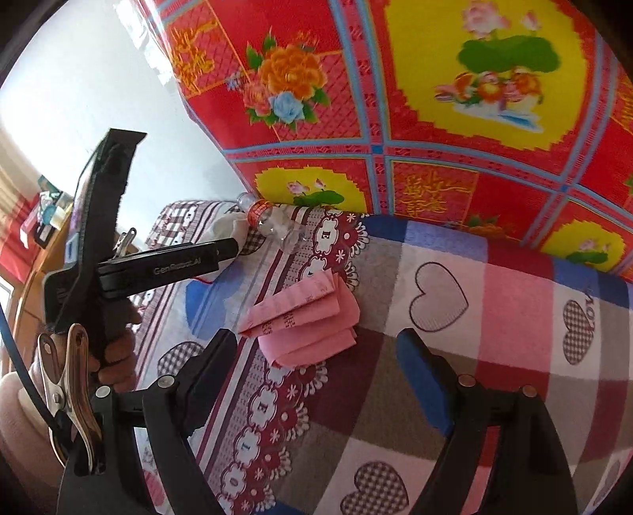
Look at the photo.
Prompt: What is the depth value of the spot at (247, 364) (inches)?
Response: Approximately 7.5 inches.

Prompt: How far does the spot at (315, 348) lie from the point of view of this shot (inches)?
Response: Roughly 6.9 inches.

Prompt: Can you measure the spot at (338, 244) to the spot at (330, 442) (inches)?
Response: It's about 6.6 inches.

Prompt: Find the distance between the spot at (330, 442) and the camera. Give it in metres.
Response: Somewhere near 0.143 metres.

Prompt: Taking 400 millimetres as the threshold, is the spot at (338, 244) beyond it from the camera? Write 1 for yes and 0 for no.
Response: 0

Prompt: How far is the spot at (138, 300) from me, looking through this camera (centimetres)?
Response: Looks like 27.1 centimetres.

